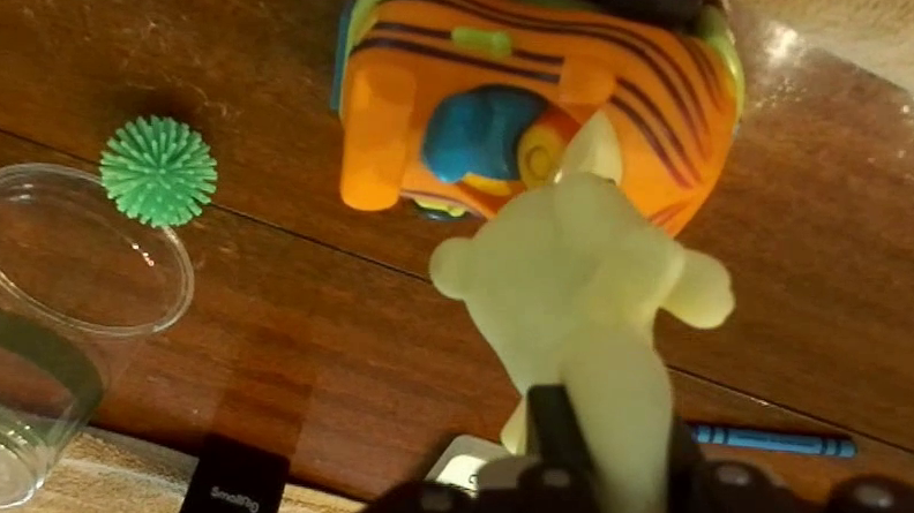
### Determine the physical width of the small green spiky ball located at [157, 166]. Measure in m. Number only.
0.038

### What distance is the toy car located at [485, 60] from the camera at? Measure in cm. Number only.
22.6

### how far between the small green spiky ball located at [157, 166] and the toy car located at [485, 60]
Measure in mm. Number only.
129

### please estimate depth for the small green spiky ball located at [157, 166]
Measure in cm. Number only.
29.1

